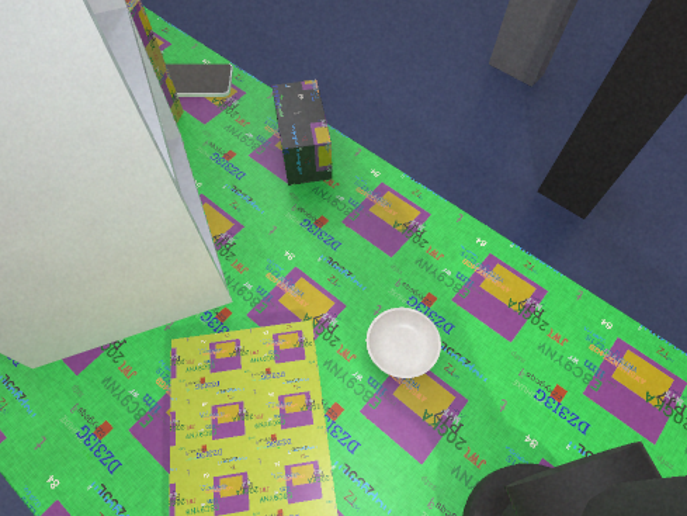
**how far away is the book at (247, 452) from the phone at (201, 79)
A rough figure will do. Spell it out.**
five hundred ninety-three millimetres

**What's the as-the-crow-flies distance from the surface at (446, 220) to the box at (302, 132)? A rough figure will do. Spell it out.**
two hundred twenty-nine millimetres

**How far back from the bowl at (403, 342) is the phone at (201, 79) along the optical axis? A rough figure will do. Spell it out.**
two hundred twenty-one millimetres

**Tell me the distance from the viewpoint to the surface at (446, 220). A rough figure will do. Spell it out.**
six hundred fifty-five millimetres

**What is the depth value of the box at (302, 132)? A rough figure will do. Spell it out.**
six hundred thirty-two millimetres

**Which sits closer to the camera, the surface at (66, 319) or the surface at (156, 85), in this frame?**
the surface at (66, 319)

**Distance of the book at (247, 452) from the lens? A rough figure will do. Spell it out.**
four hundred eighty-seven millimetres

